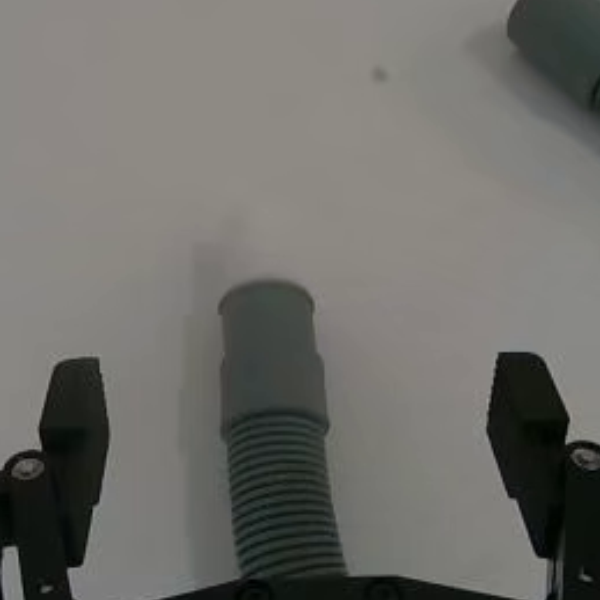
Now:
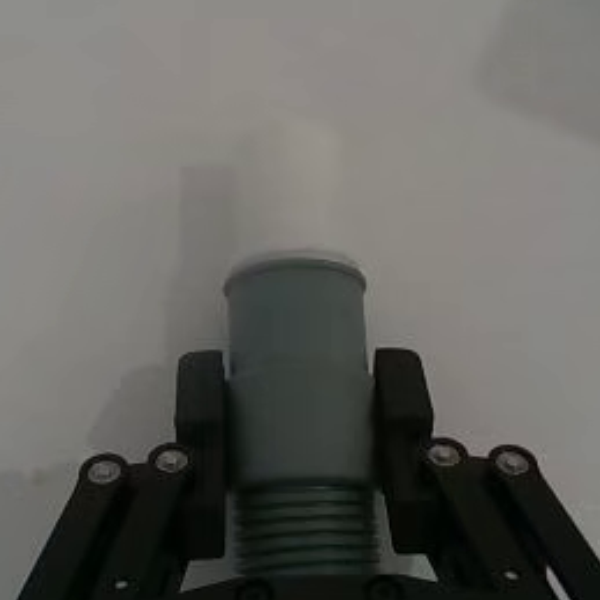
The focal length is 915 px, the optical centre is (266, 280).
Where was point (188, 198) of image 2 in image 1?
[147, 252]
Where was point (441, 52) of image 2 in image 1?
[322, 158]
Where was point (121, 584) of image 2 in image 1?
on the gripper
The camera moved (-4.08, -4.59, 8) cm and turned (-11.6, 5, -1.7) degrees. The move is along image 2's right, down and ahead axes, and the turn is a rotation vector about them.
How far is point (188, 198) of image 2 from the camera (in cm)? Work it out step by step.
Match in image 1: (147, 252)
Lens distortion: small
Without the rotation = (147, 252) rotated by (11.6, -5, 1.7) degrees = (64, 56)
Disparity in y = 56 - 198 = -142 px
Pixels from centre = 56 - 280 = -224 px
Depth = (focal length * move down - pixels from centre * move ahead) / disparity = (915 * (-4.59) - (-224) * 8) / (-142) = (-4199.85 - (-1792)) / (-142) = -2407.85 / (-142) = 17.0 cm
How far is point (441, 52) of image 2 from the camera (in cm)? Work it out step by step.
Match in image 1: (322, 158)
Lens distortion: small
Without the rotation = (322, 158) rotated by (11.6, -5, 1.7) degrees = (249, -38)
Disparity in x = 249 - 441 = -192 px
Pixels from centre = 249 - 266 = -17 px
Depth = (focal length * move right - pixels from centre * move ahead) / disparity = (915 * (-4.08) - (-17) * 8) / (-192) = (-3733.2 - (-136)) / (-192) = -3597.2 / (-192) = 18.7 cm
